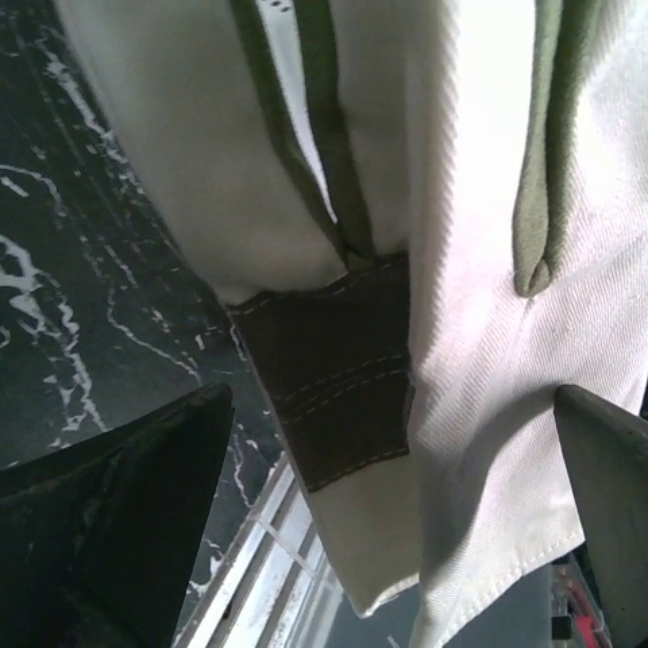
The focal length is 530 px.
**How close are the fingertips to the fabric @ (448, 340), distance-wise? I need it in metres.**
0.053 m.

